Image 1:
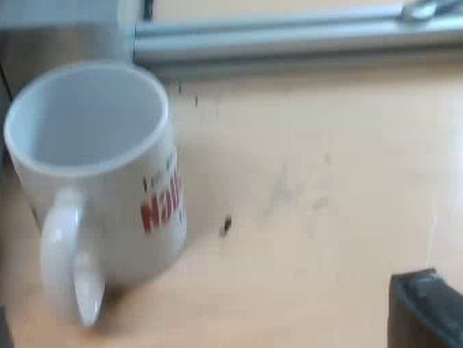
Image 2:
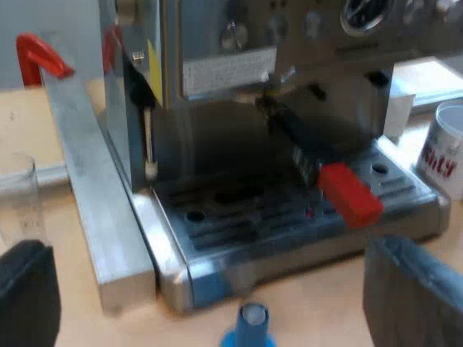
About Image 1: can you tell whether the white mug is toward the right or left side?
left
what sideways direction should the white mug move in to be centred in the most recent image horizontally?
left
